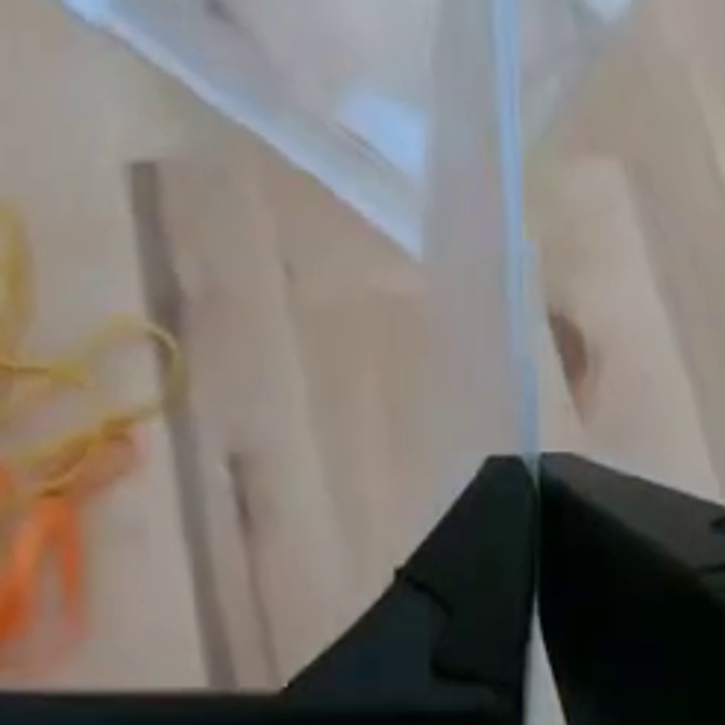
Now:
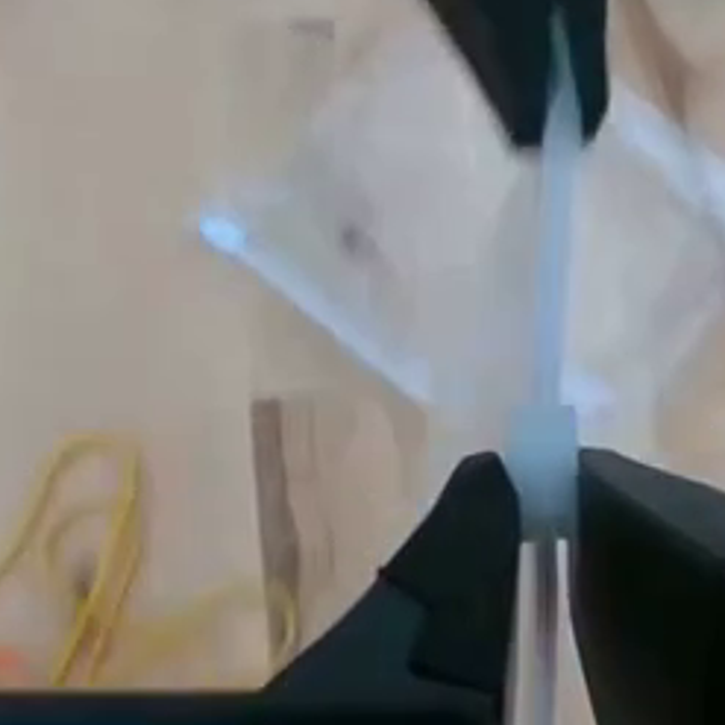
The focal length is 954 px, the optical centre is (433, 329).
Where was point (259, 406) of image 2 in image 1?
[134, 168]
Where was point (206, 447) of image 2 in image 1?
[85, 204]
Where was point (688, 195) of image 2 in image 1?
out of view
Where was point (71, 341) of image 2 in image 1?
out of view
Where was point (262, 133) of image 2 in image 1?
out of view
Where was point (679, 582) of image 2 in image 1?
on the gripper
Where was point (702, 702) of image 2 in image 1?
on the gripper
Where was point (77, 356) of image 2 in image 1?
out of view
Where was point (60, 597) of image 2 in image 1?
out of view
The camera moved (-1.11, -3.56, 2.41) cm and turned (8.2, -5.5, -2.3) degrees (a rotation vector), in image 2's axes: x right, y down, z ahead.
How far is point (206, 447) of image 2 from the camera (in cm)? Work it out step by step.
Same point in image 1: (85, 204)
Lens distortion: small
With the camera's turn undone = (85, 204) rotated by (-8.2, 5.5, 2.3) degrees = (191, 331)
Parallax in y = 331 − 447 = -116 px
Pixels from centre = 331 − 329 = 2 px
Depth = (focal length × move down − pixels from centre × move ahead) ÷ parallax = (954 × (-3.56) − 2 × 2.41) ÷ (-116) = (-3396.24 − 4.82) ÷ (-116) = -3401.06 ÷ (-116) = 29.3 cm
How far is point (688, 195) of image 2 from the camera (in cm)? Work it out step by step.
Same point in image 1: out of view, so can't triangulate
Depth ≈ 36.3 cm
